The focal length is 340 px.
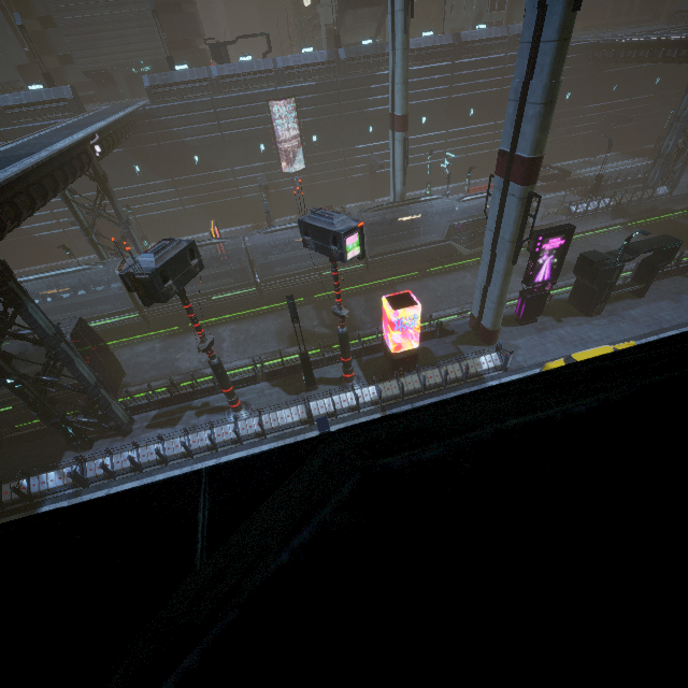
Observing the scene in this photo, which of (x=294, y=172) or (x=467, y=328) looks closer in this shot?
(x=467, y=328)

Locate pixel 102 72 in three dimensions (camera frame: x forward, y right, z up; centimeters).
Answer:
(3691, -2589, 2912)

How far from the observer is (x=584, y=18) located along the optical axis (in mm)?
56406

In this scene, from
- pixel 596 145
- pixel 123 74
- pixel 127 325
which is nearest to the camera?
pixel 127 325

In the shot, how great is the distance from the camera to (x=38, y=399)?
50.3 ft

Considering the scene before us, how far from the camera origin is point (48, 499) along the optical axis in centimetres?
1592

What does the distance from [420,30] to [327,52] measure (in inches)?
1611

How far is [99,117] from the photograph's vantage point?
25719 millimetres

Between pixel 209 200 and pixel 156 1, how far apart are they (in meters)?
21.7

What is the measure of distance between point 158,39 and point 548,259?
4464 centimetres

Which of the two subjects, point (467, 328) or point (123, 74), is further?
point (123, 74)

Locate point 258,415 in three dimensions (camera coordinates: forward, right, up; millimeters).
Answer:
(17438, -4332, -3624)

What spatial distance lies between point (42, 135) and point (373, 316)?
2325 cm

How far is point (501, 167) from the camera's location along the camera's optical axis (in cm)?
1552

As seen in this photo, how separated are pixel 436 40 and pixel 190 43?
27.7m

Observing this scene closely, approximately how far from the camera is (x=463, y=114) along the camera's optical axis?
3806 centimetres

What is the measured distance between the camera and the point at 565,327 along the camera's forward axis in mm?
21109

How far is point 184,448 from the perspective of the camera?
16.2 m

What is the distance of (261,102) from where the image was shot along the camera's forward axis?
3275cm

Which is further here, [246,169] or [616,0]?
[616,0]

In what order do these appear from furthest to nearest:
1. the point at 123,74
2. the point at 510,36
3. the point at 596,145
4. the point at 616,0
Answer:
the point at 616,0, the point at 596,145, the point at 123,74, the point at 510,36

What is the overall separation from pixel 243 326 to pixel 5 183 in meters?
15.8

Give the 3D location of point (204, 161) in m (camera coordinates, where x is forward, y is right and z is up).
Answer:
(34.69, -14.04, 18.37)
